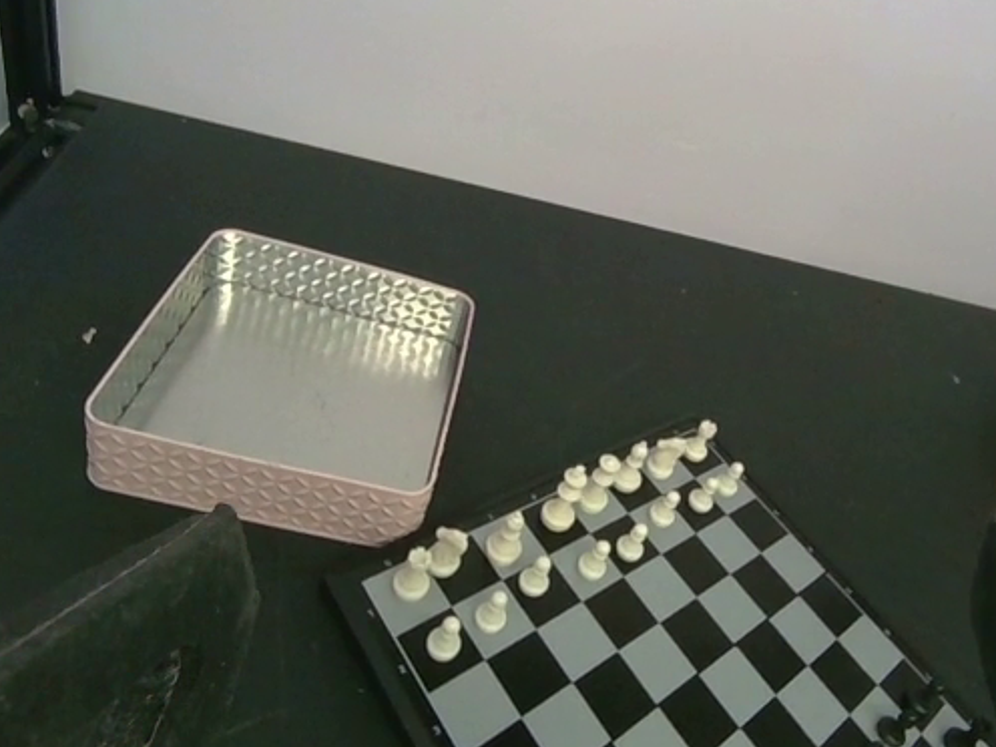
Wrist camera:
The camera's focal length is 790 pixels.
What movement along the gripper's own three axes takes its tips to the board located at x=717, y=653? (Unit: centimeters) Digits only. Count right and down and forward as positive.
(+5.4, +28.9, +22.8)
